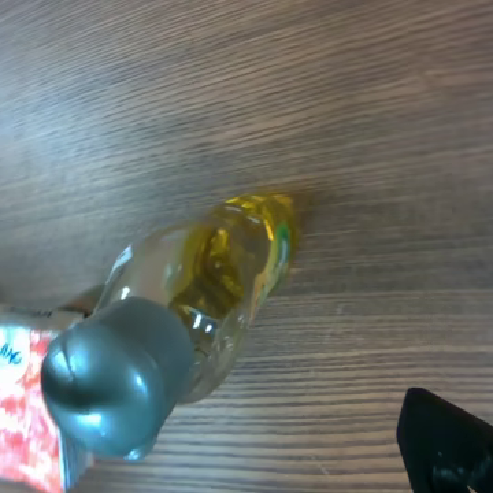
sideways and vertical correction to aim the gripper at the bottle at (141, 358)? Report lengths in millimetres. Digits only. Count right and up as positive. [-9, 11]
So how far away from us is the bottle at (141, 358) in this picture? Report lengths in millimetres. Digits only. 94
